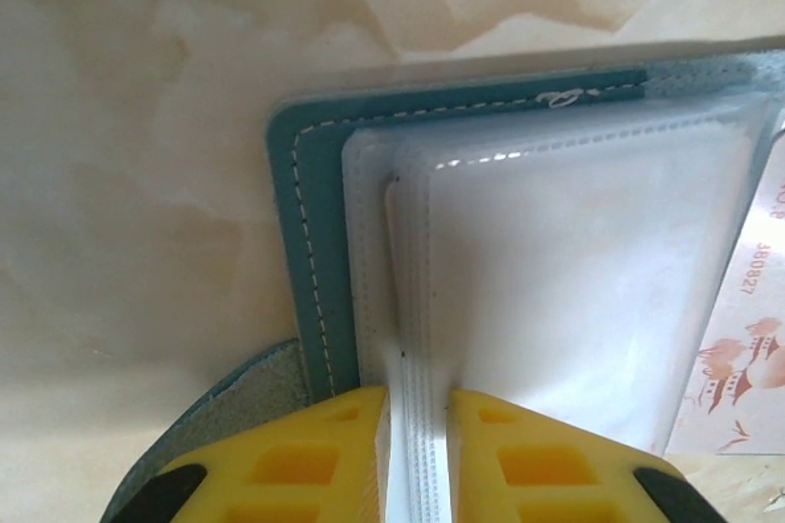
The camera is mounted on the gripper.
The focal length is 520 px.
### If the jaws kept going straight ahead, would they pass within 0.04 m of the pale whitish credit card?
no

### Approach-axis distance from fingertips to the pale whitish credit card, please. (in m) Just the number.
0.022

